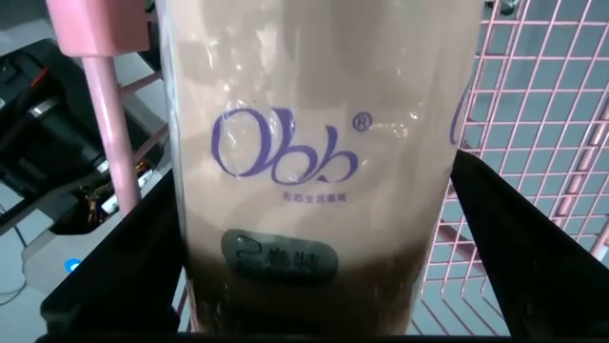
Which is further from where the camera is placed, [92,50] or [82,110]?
[82,110]

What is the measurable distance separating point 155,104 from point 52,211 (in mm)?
449

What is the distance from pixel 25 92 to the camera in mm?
569

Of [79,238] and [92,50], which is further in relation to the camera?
[79,238]

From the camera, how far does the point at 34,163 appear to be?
1.982 feet

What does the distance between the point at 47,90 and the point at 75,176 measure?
17.1 cm

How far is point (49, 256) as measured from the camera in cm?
67.4

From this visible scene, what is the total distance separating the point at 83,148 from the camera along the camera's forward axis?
0.625 m

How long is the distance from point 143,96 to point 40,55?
0.565 feet

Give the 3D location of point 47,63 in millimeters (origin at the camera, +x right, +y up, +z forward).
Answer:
(-442, 189, 536)

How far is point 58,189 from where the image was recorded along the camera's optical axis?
599mm

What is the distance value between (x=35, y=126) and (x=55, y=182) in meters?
0.112

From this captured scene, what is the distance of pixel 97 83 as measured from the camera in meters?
0.098

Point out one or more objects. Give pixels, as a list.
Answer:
- pale tissue pack [314,113]

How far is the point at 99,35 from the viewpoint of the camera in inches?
3.35

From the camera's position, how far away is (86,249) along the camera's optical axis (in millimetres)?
670

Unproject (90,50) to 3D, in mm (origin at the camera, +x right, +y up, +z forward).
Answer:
(-58, 33, 85)
